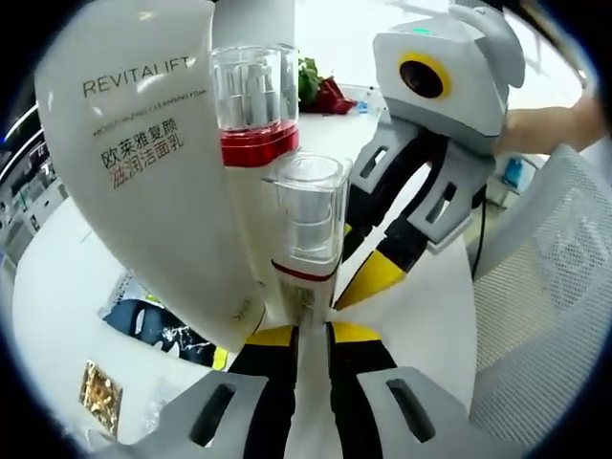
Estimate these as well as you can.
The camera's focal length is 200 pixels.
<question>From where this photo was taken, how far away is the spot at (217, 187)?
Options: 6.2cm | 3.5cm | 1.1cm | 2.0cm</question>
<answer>6.2cm</answer>
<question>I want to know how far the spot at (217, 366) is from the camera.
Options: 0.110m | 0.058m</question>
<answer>0.110m</answer>
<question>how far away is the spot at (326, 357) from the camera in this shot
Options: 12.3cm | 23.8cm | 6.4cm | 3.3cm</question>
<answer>12.3cm</answer>
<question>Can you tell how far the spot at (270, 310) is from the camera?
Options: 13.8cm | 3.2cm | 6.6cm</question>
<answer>13.8cm</answer>
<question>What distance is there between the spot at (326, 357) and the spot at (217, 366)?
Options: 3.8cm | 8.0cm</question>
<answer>8.0cm</answer>
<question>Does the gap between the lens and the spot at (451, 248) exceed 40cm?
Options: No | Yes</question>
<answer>No</answer>
